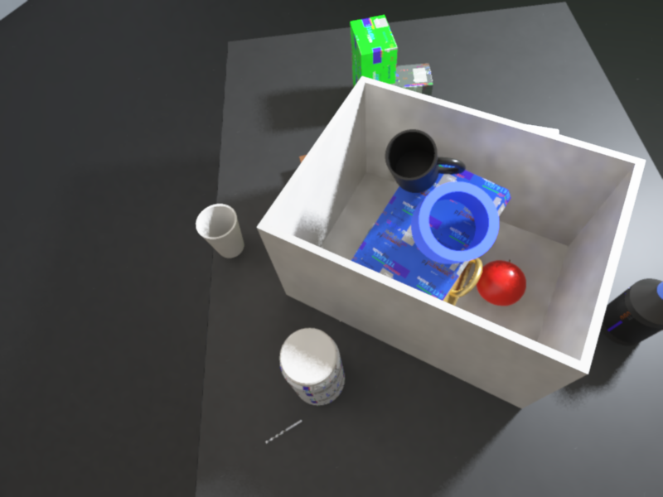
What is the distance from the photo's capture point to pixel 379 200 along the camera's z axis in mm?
818

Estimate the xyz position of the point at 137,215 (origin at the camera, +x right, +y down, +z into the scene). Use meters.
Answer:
(-0.721, -0.121, 1.621)

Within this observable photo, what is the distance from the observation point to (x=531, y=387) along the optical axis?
0.541 meters

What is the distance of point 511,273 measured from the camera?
64.9cm

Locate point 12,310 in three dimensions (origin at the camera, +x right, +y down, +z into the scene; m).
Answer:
(-1.074, 0.208, 1.473)

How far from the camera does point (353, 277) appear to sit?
533 millimetres

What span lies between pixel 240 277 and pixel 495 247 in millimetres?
445

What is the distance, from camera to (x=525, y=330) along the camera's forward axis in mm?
680

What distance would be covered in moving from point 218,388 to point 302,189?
33.6 cm

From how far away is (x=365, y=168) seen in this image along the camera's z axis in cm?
83.6

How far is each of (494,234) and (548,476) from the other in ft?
1.111

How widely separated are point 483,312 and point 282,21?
6.294 feet

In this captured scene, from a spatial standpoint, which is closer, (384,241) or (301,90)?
(384,241)

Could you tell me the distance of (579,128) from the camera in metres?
0.866

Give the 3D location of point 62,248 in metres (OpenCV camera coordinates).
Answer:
(-0.972, -0.002, 1.578)

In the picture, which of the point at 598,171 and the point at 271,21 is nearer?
the point at 598,171

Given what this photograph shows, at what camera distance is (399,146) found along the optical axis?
23.95 inches

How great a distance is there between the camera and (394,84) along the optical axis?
0.850 meters

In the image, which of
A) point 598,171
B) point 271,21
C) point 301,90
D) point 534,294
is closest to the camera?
point 598,171

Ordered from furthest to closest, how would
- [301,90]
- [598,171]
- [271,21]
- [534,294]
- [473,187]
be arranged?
1. [271,21]
2. [301,90]
3. [534,294]
4. [598,171]
5. [473,187]

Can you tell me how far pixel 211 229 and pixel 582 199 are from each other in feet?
1.952

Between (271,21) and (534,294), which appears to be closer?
(534,294)

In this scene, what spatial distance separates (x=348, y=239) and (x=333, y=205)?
0.070 metres
